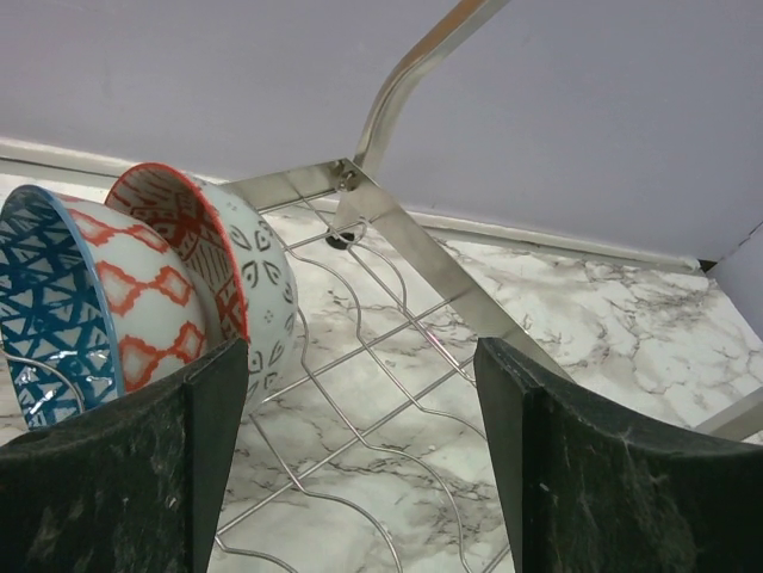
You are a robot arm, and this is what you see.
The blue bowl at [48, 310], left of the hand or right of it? left
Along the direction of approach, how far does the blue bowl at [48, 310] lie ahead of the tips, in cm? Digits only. 4.4
